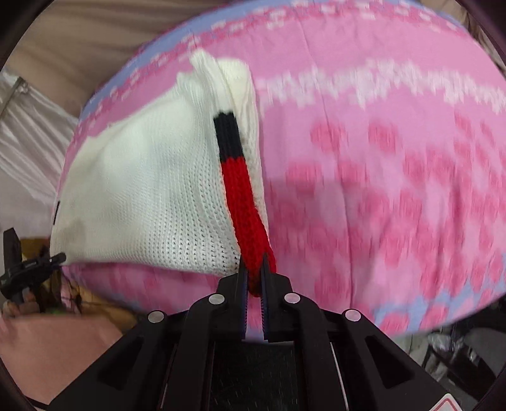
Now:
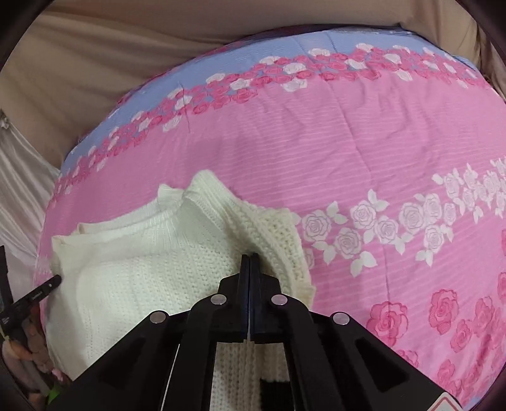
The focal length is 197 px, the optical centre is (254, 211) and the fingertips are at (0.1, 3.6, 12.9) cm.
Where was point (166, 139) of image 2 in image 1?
[181, 66]
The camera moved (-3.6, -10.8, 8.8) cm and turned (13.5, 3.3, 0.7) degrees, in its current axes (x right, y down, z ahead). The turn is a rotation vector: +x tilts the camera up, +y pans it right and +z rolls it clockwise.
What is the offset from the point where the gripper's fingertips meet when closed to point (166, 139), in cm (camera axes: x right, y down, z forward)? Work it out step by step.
Match in image 1: (181, 66)
Lens distortion: too large to triangulate
Depth ≈ 25.9 cm
Right of the camera ≈ -13.2 cm
Down from the camera ≈ -10.7 cm
From the fingertips = (right, down, depth) − fingertips = (-13.2, -10.7, 25.9) − (0.1, 3.6, 12.9) = (-13.3, -14.3, 13.0) cm
Between the fingers? no
